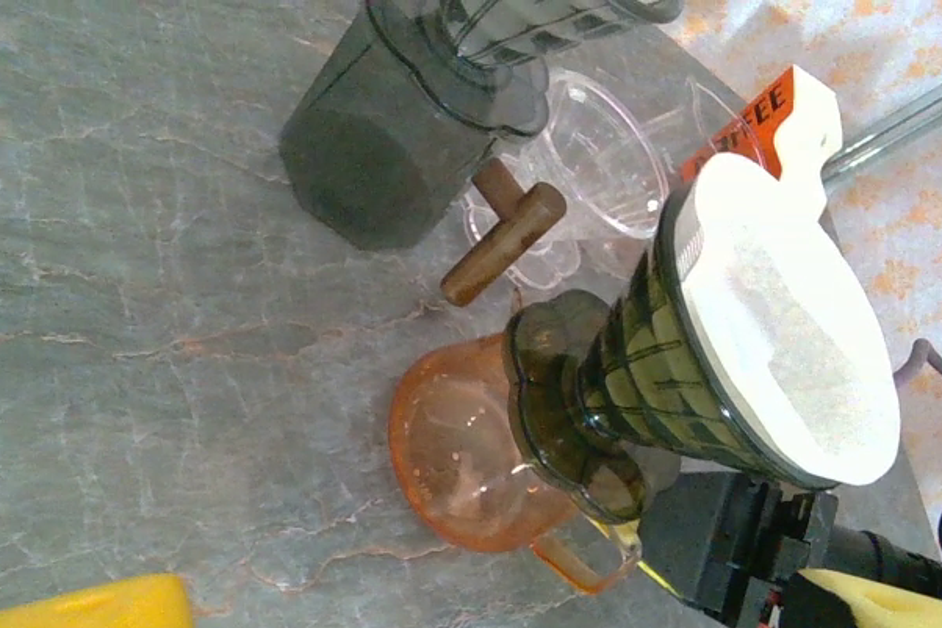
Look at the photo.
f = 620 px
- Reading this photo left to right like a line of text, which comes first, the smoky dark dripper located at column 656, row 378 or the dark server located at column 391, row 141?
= the dark server
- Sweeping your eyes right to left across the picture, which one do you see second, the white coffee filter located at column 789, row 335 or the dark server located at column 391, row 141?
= the dark server
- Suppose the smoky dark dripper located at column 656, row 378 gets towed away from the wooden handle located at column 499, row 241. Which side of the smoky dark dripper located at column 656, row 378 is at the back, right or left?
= left
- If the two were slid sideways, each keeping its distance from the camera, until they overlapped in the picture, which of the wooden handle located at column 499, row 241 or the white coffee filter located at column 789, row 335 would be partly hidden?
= the wooden handle
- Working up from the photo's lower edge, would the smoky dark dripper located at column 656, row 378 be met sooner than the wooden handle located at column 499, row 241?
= yes
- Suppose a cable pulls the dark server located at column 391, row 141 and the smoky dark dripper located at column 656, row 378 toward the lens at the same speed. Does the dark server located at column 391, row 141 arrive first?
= no
